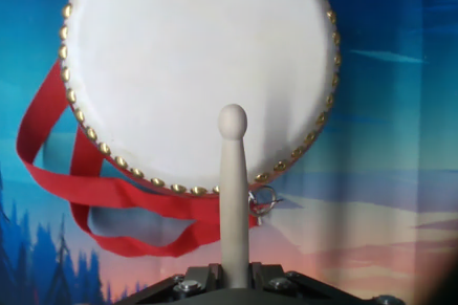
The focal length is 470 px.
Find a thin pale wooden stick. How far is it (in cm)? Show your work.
Location: (234, 198)
Edge pixels: (219, 196), (247, 195)
Size in the image = sqrt((247 - 219)**2 + (196 - 195)**2) = 28 px
Physical size ~ 1.0 cm
Depth = focal length * physical size / size in the image = 470 * 1.0 / 28 = 16.8 cm
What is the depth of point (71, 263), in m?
0.389
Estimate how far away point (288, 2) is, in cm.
27.6
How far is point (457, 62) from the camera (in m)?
0.404
